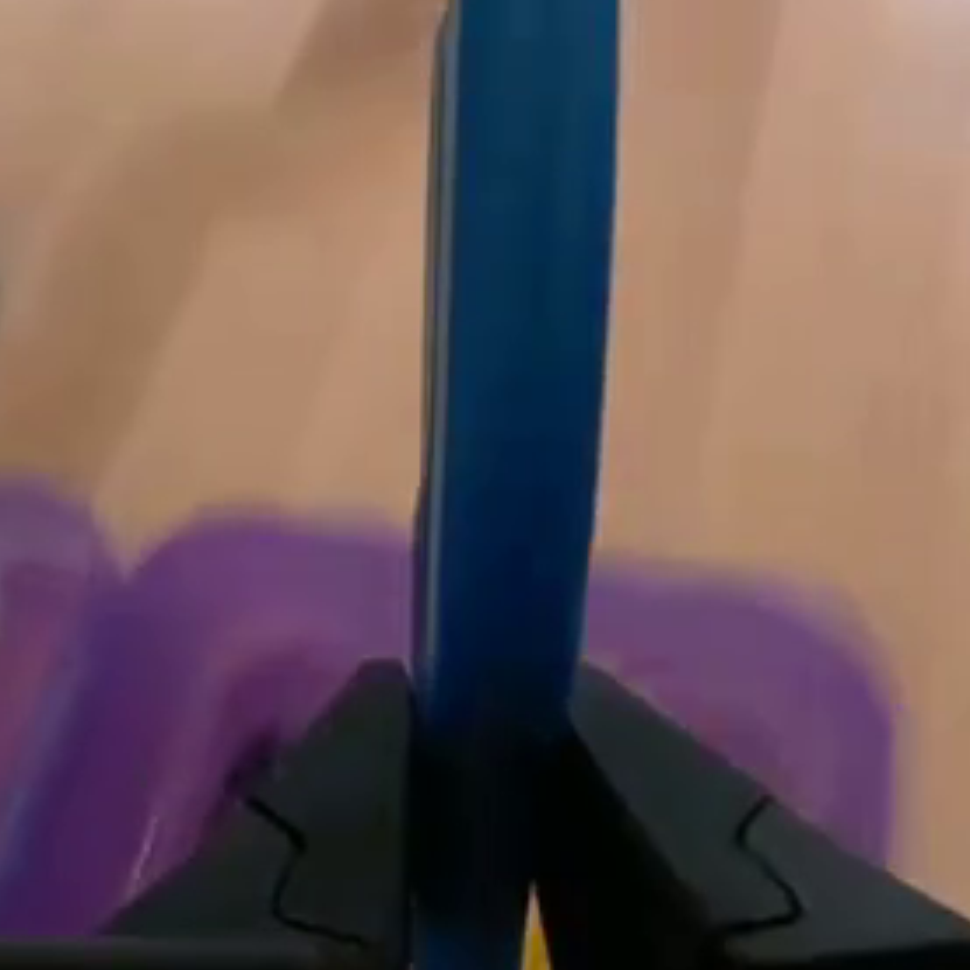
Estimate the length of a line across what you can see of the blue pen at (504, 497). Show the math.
True span ≈ 1.2 cm
Endpoints: (422, 494), (594, 501)
Span in pixels = √((594 - 422)² + (501 - 494)²) = 172 px
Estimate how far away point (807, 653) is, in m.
0.22
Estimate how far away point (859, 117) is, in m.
0.30
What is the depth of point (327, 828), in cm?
7.0
